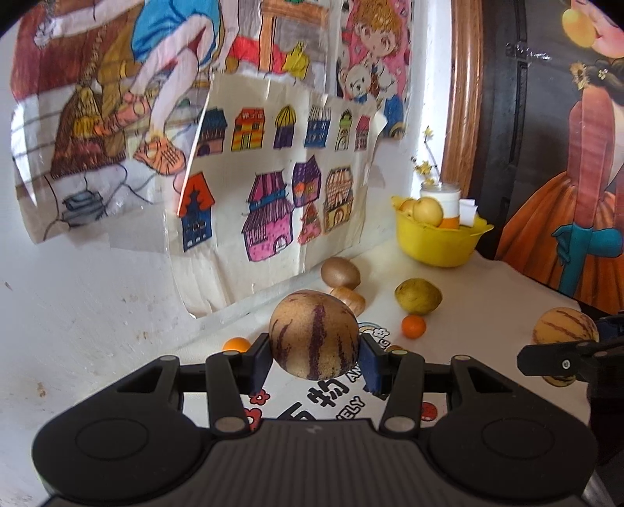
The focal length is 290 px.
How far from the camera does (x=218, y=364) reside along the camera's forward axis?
0.091 m

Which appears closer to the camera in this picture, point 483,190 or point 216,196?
point 216,196

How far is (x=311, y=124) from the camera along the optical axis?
0.346 metres

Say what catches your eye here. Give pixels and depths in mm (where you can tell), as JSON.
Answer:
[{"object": "larger figure drawing", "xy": [98, 98], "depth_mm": 155}, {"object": "dark painted panel", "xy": [566, 176]}, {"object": "striped melon", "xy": [314, 335], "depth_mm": 130}]

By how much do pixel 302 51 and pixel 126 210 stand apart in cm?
27.8

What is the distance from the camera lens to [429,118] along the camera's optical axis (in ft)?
1.893

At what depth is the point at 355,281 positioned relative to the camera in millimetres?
444

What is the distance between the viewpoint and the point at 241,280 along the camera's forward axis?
34.7 cm

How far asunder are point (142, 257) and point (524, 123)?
3.034 feet

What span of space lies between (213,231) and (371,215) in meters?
0.349

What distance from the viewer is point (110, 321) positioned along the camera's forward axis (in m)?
0.242

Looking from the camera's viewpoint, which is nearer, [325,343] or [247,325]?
[325,343]

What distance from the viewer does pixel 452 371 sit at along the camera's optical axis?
8.5 cm

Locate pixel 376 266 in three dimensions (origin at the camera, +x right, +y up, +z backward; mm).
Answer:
(116, 8, -536)

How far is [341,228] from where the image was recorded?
0.484m

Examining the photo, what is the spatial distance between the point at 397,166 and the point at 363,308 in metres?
0.352

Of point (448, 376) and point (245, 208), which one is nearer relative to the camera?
point (448, 376)

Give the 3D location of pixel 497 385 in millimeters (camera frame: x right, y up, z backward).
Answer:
(56, -35, -71)
